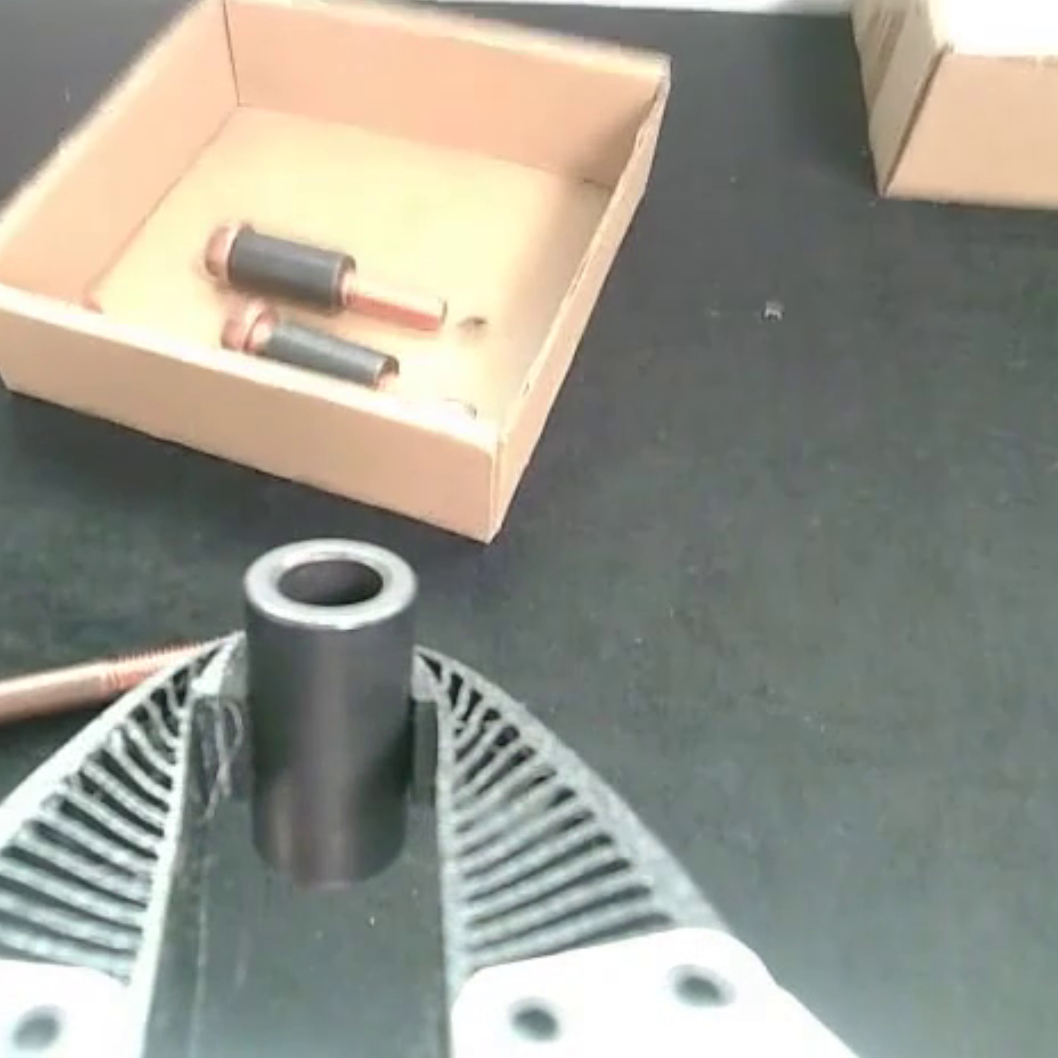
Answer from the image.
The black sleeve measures 19 mm across.
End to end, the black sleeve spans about 42 mm.
